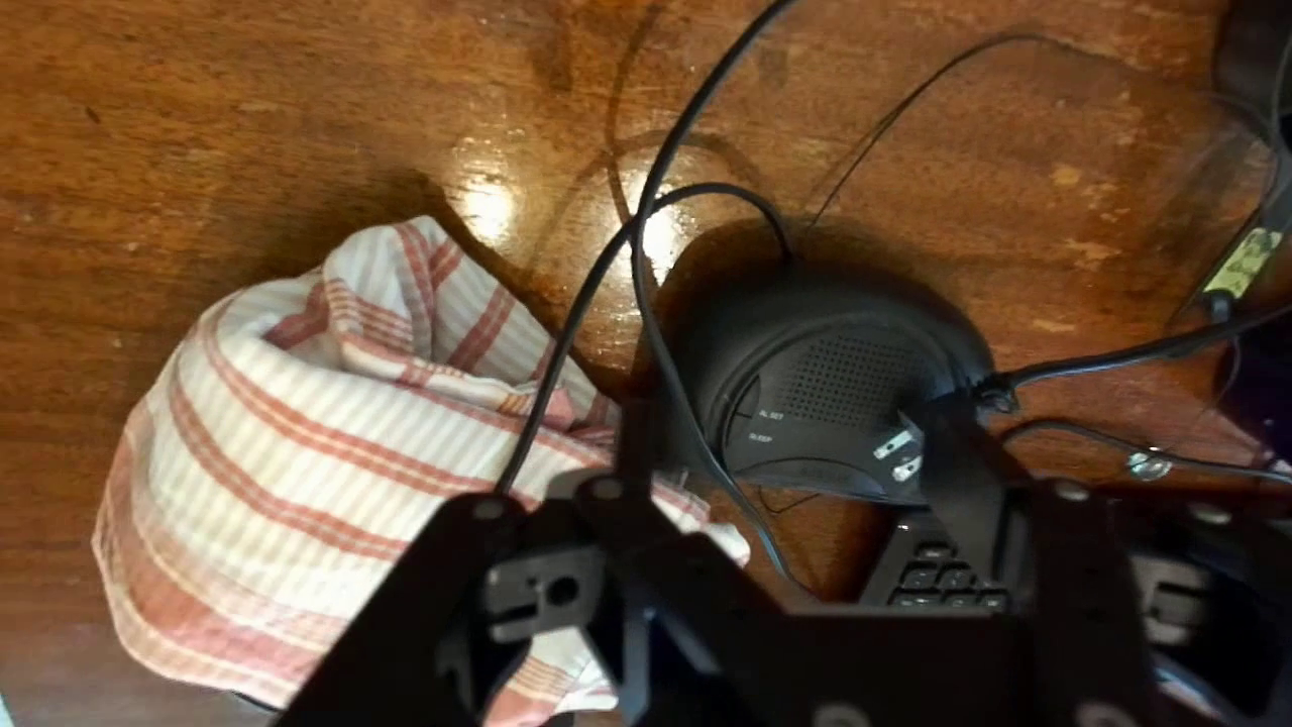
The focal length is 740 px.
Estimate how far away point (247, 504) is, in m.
0.229
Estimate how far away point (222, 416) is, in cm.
22.2
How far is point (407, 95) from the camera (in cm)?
25.2
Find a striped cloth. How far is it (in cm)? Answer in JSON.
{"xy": [334, 407], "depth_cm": 22.0}
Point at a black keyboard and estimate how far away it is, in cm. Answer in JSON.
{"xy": [922, 579], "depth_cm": 36.1}
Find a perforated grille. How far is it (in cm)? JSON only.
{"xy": [859, 375], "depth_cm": 27.1}
